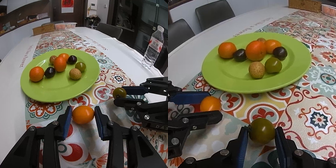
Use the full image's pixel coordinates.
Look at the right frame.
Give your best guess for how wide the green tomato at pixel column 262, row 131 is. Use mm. about 24 millimetres
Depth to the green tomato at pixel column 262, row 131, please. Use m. about 0.105 metres
